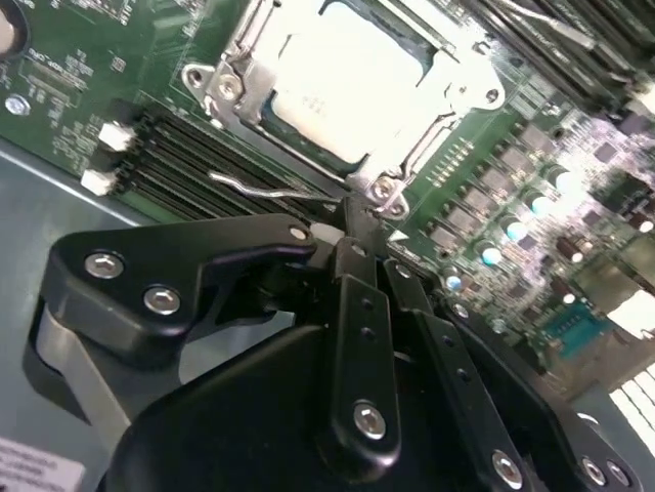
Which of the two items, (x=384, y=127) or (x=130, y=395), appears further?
(x=384, y=127)

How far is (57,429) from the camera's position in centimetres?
9.9

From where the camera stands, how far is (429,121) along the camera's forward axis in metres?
0.152

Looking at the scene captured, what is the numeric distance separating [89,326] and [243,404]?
0.029 m

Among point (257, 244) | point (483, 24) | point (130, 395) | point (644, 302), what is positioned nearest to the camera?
point (130, 395)

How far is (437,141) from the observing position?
6.18 inches

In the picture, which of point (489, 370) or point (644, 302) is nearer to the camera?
point (489, 370)

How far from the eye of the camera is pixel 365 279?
0.358 ft

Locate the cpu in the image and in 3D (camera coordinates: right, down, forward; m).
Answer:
(342, 78), at (0.006, -0.058, 0.142)

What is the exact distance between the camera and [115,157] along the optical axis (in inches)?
5.82

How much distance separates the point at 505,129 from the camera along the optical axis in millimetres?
158

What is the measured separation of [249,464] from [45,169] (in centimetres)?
16.2

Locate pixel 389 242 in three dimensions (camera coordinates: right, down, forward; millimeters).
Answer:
(29, -1, 183)

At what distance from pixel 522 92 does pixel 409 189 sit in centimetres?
5.5

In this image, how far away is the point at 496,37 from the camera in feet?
0.464

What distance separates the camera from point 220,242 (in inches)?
3.67

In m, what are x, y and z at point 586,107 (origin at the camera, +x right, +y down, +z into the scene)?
(0.098, -0.051, 0.150)

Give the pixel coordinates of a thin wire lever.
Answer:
(246, 189)
